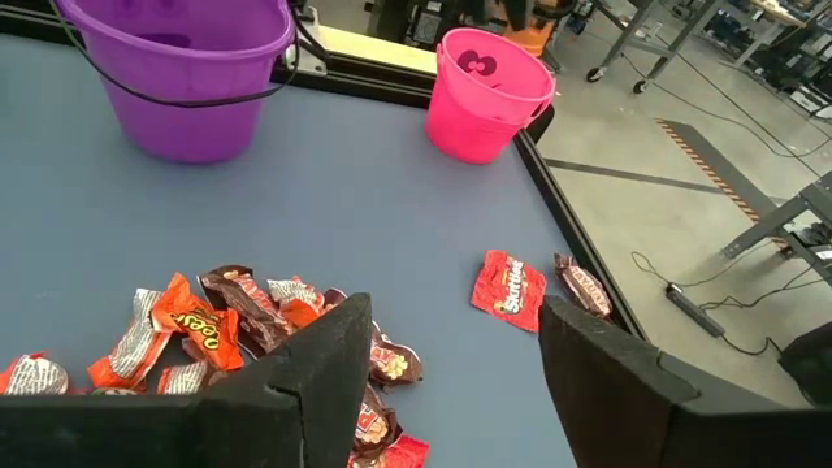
<question>If the red candy wrapper @ <510, 287> were moved to exactly where the orange wrapper @ <183, 312> is, would it look bigger in the photo? Answer in JSON.</question>
<answer>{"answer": "yes"}</answer>
<question>Sweeping your eyes left to right across the picture, which one do you see second, the orange wrapper @ <183, 312> or the dark brown candy @ <585, 287>? Answer in JSON.</question>
<answer>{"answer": "the dark brown candy"}</answer>
<question>Measuring each object's horizontal distance from the right edge of the image, which is farther, the dark brown candy @ <585, 287> or the orange wrapper @ <183, 312>? Answer in JSON.</question>
<answer>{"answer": "the orange wrapper"}</answer>
<question>Imagine walking toward the camera from a point far beyond both objects along its line of sight. Which would you reach second, the red candy wrapper @ <510, 287> or the orange wrapper @ <183, 312>? Answer in JSON.</question>
<answer>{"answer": "the orange wrapper"}</answer>
<question>If the gripper must move away from the red candy wrapper @ <510, 287>, should it shift right or left in this view? Answer in JSON.</question>
<answer>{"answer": "left"}</answer>
